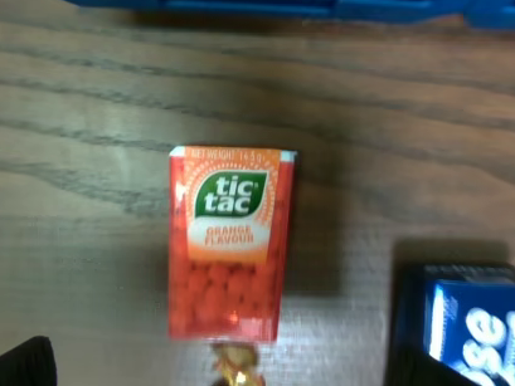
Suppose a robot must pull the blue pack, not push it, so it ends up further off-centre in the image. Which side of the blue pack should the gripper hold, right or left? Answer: right
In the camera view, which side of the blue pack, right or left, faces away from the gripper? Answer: right
